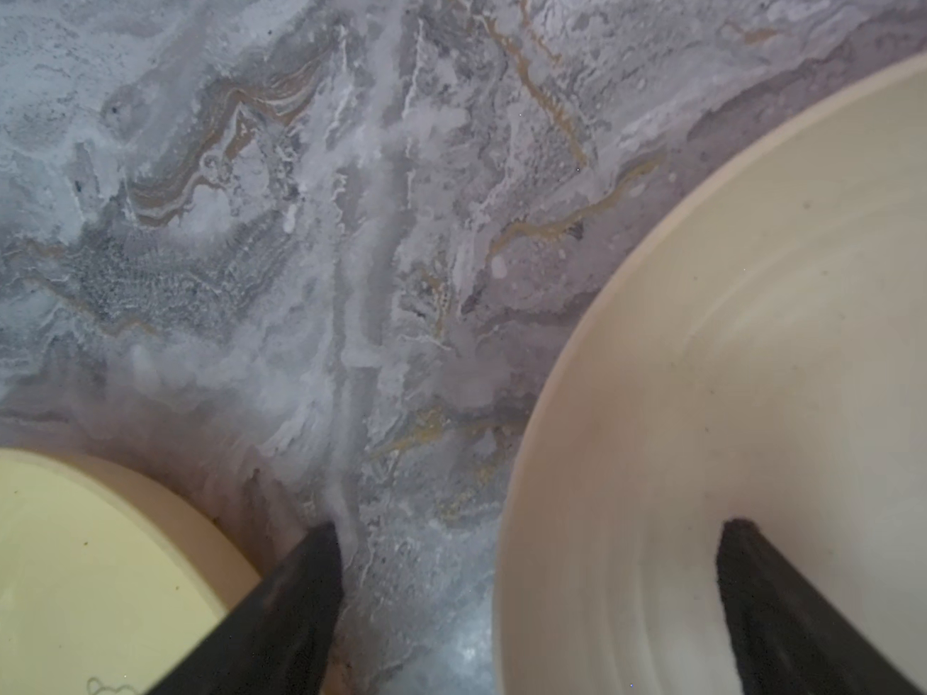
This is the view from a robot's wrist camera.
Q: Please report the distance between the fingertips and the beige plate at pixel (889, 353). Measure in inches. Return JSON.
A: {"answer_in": 3.2}
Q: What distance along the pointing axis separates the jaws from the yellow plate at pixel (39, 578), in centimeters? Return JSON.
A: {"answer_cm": 4.1}
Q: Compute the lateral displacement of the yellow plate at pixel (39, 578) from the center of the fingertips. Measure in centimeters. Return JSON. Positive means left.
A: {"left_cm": 16.2}
